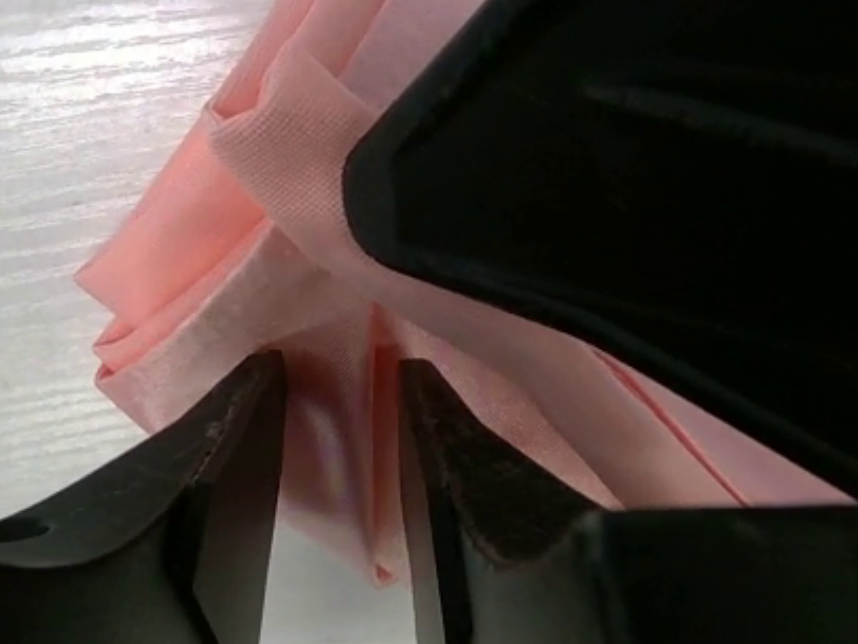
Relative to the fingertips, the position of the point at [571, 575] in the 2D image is lower.
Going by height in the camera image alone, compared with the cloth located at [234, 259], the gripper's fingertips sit lower.
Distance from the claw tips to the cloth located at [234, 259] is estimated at 2.9 centimeters.
